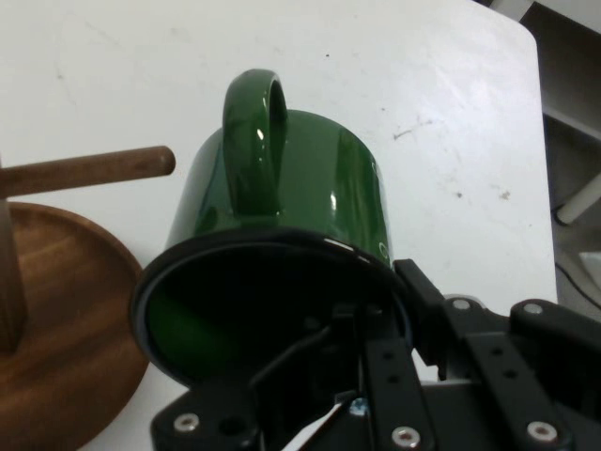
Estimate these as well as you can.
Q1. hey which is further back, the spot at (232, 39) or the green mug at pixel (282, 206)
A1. spot at (232, 39)

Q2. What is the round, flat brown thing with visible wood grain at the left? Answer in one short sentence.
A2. It is a round wooden base or plate, with a wooden post on it.

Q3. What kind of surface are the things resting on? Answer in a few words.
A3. A white tabletop with some marks

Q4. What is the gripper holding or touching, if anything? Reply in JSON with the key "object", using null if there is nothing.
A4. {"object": "mug"}

